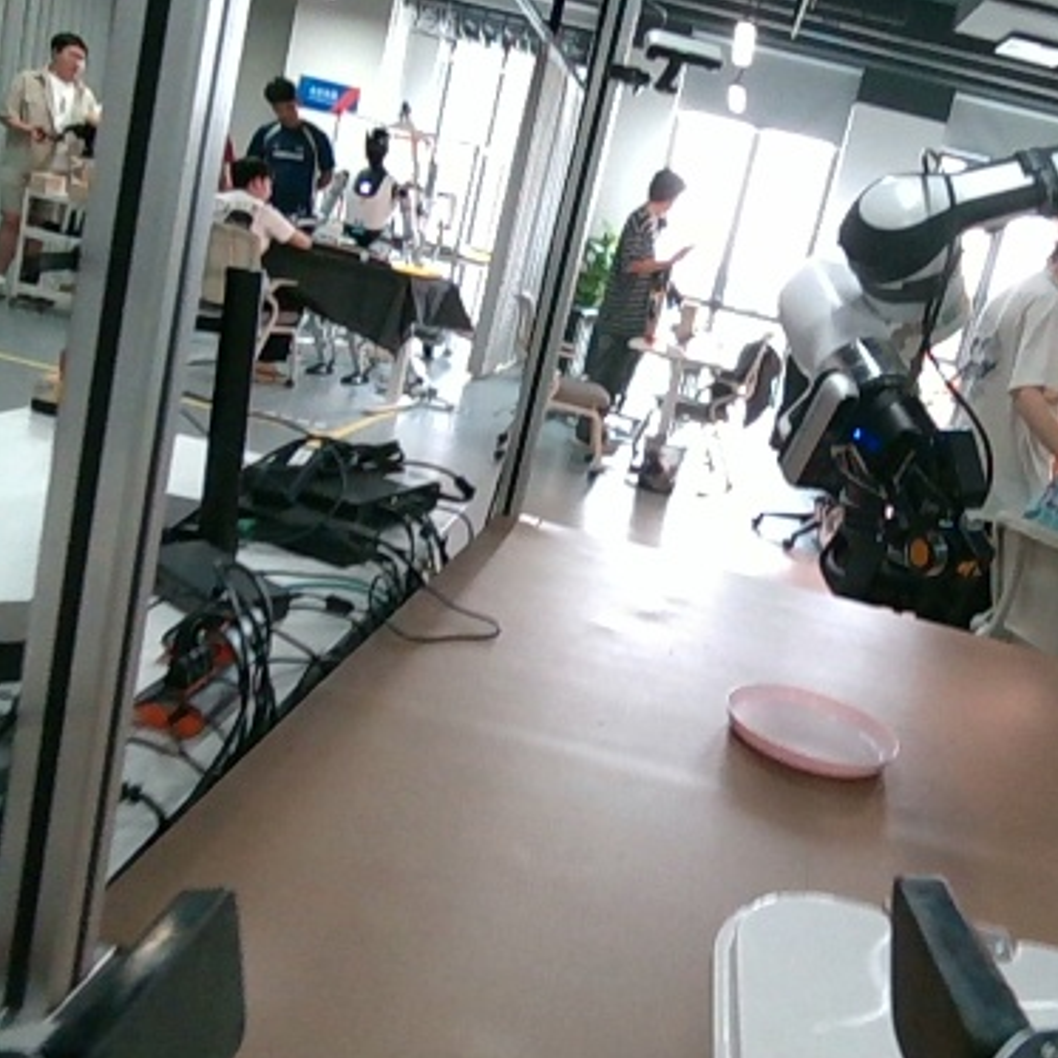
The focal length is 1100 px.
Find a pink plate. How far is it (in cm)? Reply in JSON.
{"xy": [812, 730], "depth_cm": 114.2}
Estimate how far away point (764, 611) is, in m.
1.581
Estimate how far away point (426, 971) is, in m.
0.655
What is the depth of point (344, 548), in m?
1.331
